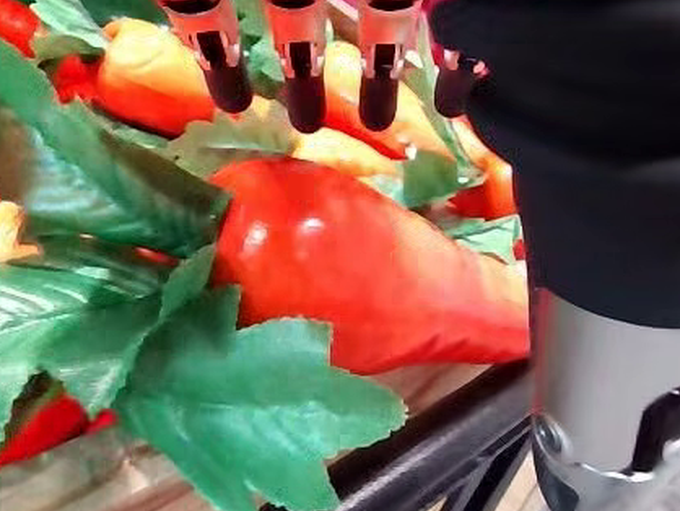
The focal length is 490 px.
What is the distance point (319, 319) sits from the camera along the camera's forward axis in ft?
0.332

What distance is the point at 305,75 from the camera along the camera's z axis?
0.139 meters

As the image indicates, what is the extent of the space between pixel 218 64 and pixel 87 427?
0.092 metres

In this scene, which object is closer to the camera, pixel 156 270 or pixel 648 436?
pixel 648 436

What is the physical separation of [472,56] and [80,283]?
89 millimetres

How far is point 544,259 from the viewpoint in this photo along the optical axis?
71mm

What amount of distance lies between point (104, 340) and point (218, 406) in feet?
0.083

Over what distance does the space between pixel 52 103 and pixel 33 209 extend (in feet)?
0.072

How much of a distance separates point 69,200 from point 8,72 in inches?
1.02

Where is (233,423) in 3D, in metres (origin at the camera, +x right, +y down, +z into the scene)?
(-0.020, 0.031, 0.092)

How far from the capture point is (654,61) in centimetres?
4.7

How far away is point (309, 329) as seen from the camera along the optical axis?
0.306ft

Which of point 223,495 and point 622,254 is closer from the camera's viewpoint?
point 622,254

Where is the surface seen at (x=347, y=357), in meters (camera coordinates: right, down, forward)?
(0.002, 0.023, 0.114)

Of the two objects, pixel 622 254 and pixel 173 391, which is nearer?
pixel 622 254

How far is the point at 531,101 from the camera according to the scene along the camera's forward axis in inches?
2.34

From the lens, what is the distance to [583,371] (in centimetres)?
7.4

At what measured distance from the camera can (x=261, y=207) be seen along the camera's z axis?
0.351 feet

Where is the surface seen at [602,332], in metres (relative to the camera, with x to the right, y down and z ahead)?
(0.037, 0.011, 0.068)

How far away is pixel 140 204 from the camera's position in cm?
10.8

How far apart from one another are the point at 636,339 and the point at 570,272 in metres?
0.013
